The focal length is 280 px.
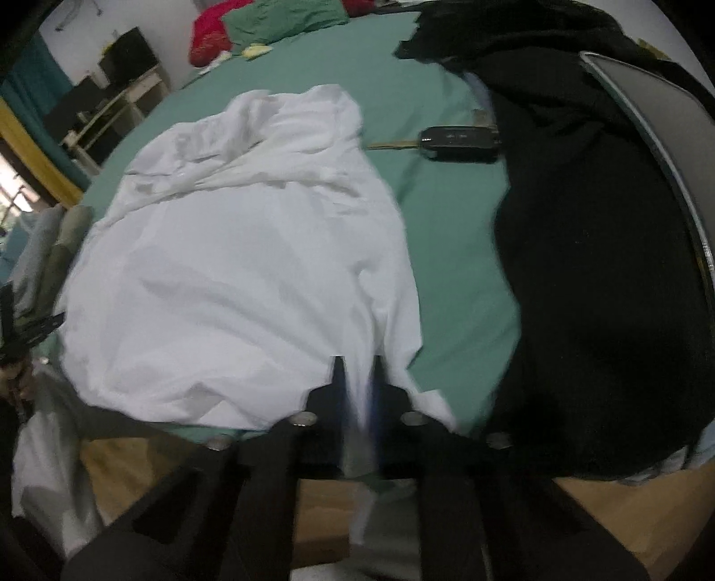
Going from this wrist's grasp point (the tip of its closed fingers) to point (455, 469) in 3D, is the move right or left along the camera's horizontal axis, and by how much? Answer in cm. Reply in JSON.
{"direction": "right", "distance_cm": 2.5}

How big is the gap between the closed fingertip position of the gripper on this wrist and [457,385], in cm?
5.2

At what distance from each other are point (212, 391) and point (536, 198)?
0.240 meters

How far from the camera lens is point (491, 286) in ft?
0.479

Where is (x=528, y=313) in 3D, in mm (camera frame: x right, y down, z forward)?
(95, 9, 131)

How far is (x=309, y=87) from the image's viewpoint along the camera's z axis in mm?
327

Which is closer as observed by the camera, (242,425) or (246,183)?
(242,425)

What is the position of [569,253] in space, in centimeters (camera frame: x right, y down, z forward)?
(12.2, -2.5, 12.3)

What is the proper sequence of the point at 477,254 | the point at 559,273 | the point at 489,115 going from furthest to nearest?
1. the point at 489,115
2. the point at 477,254
3. the point at 559,273

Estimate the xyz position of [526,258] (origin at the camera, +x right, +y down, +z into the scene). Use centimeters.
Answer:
(10.1, -2.4, 14.1)

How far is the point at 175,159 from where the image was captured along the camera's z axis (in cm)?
24.9

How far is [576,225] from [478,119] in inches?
6.10

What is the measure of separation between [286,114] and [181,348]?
0.262 metres

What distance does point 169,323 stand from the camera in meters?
0.176

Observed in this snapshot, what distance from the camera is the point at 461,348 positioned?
13.8cm

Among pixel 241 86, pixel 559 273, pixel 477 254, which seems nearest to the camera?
pixel 559 273

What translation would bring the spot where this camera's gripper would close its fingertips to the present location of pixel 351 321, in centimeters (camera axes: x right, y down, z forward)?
(-0.3, -2.4, 1.8)

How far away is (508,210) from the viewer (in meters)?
0.156

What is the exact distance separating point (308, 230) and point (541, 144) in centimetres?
20.1

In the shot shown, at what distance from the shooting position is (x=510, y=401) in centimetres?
11.7

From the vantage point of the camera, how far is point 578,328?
0.105 meters

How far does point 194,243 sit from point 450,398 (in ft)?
0.738

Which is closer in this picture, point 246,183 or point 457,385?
point 457,385

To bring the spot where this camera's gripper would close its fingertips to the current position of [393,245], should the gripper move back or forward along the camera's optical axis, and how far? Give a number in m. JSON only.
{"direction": "forward", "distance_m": 0.036}

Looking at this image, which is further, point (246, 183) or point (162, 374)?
point (246, 183)

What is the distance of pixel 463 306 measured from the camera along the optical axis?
5.72 inches

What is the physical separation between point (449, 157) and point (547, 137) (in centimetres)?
9.5
